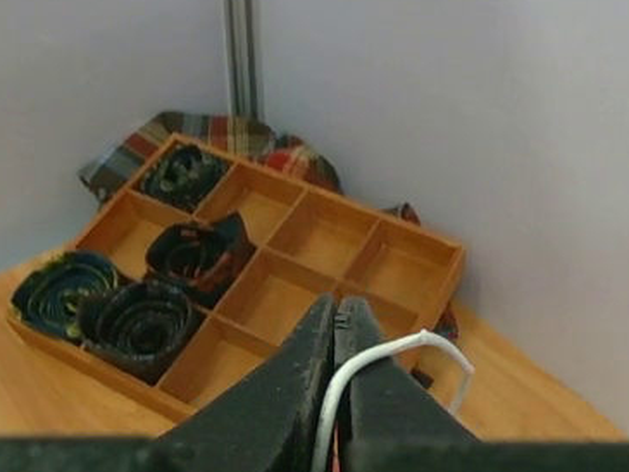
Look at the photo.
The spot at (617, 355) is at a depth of 62.1 cm.
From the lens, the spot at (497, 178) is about 65.1 cm away.
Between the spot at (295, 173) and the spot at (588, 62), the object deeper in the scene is the spot at (295, 173).
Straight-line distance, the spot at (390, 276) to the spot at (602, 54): 31.0 cm.
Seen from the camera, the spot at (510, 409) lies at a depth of 67.3 cm.
